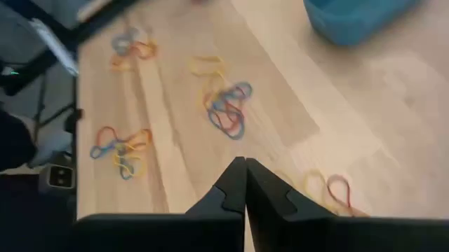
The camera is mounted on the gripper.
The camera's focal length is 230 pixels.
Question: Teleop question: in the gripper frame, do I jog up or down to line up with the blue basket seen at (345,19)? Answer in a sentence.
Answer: For pointing at the blue basket seen at (345,19), the required vertical shift in the gripper's frame is up.

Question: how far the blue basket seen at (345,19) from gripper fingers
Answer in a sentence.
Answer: The blue basket seen at (345,19) sits 0.241m from the gripper's fingertips.

